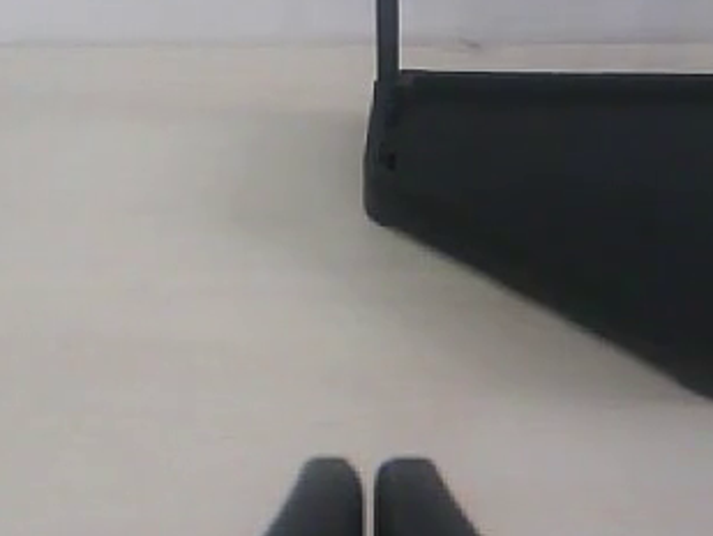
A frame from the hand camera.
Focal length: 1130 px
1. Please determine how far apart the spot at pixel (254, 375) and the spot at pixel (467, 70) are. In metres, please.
0.28 metres
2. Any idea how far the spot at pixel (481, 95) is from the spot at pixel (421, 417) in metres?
0.23 metres
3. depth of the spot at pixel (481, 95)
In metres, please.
0.58 metres
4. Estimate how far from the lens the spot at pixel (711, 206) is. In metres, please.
0.48 metres
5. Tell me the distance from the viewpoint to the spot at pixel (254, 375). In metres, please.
0.42 metres
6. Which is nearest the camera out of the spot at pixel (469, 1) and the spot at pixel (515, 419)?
the spot at pixel (515, 419)
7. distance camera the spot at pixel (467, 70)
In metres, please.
0.64 metres
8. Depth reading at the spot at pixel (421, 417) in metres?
0.40 metres
